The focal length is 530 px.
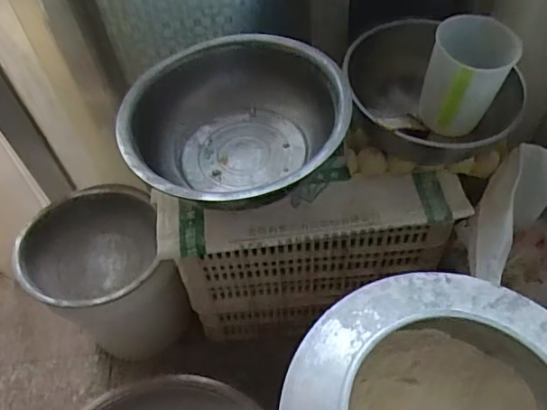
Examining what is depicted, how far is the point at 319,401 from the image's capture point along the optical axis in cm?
54.7

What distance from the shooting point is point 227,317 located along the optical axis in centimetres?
114.6

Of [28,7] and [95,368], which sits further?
[95,368]

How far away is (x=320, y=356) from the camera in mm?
578

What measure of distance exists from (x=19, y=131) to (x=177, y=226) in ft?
1.510

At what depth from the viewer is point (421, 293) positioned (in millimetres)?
612

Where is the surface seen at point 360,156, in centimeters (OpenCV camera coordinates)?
(14.7, -8.1, 89.4)

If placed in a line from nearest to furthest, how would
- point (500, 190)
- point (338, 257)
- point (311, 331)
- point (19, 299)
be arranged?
point (311, 331)
point (500, 190)
point (338, 257)
point (19, 299)

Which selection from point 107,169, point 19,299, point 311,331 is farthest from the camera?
point 19,299

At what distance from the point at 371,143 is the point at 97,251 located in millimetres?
633

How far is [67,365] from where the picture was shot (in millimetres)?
1335

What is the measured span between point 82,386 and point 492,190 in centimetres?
105.2

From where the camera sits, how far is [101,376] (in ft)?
4.358

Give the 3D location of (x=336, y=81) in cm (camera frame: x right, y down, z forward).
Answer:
(9.3, -18.3, 78.9)

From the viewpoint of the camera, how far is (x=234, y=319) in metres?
1.152

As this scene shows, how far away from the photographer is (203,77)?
0.872m

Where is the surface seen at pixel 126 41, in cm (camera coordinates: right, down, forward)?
(-27.5, -30.5, 99.5)

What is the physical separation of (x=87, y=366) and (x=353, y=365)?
97.5 centimetres

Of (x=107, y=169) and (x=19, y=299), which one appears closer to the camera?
(x=107, y=169)

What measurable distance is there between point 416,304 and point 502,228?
0.281m

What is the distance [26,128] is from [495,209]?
35.65 inches

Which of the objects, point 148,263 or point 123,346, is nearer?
point 148,263

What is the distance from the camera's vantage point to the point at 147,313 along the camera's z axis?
49.18 inches
